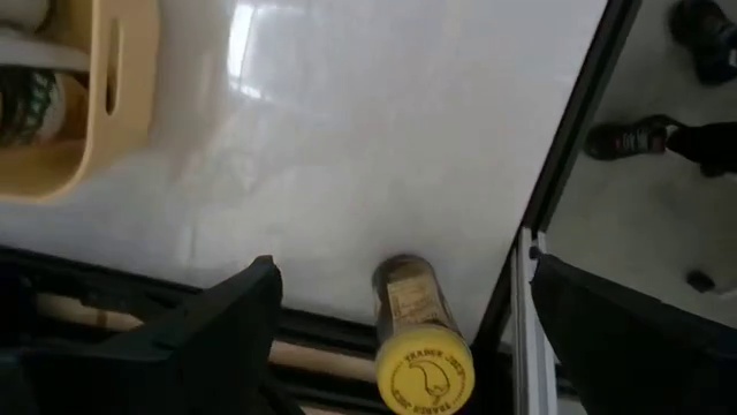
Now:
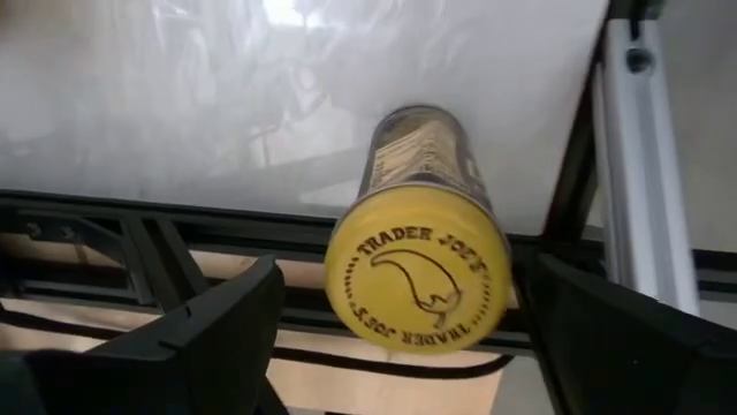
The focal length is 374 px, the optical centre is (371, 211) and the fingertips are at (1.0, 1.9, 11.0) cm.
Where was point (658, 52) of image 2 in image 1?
[543, 252]
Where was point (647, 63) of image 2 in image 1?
[539, 256]
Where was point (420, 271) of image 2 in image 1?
[432, 373]
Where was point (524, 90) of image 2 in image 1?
[476, 253]
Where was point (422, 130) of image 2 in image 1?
[419, 279]
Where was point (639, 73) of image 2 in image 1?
[534, 259]
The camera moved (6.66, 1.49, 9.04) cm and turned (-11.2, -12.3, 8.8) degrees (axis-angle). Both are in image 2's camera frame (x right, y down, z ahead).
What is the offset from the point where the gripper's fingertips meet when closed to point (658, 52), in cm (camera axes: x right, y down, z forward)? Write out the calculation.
Same point in image 1: (543, 252)
Lens distortion: small
Without the rotation = (543, 252) rotated by (11.2, 12.3, -8.8) degrees = (653, 142)
Shift in y = 142 - 52 = 90 px
Pixels from centre = 142 - 211 = -69 px
Depth = (focal length * move down - pixels from centre * move ahead) / shift = (374 * 1.49 - (-69) * 9.04) / 90 = (557.26 - (-623.76)) / 90 = 1181.02 / 90 = 13.1 cm
Right of the camera ~ 10.2 cm
Down from the camera ~ -5.6 cm
Offset = (right, down, depth) - fingertips = (10.2, -5.6, 13.1) - (1.0, 1.9, 11.0) = (9.2, -7.5, 2.1) cm
Between the fingers? no
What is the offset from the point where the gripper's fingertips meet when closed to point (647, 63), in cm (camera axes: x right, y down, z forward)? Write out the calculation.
Same point in image 1: (539, 256)
Lens distortion: small
Without the rotation = (539, 256) rotated by (11.2, 12.3, -8.8) degrees = (648, 147)
Shift in y = 147 - 63 = 84 px
Pixels from centre = 147 - 211 = -64 px
Depth = (focal length * move down - pixels from centre * move ahead) / shift = (374 * 1.49 - (-64) * 9.04) / 84 = (557.26 - (-578.56)) / 84 = 1135.82 / 84 = 13.5 cm
Right of the camera ~ 10.1 cm
Down from the camera ~ -5.4 cm
Offset = (right, down, depth) - fingertips = (10.1, -5.4, 13.5) - (1.0, 1.9, 11.0) = (9.1, -7.3, 2.5) cm
Between the fingers? no
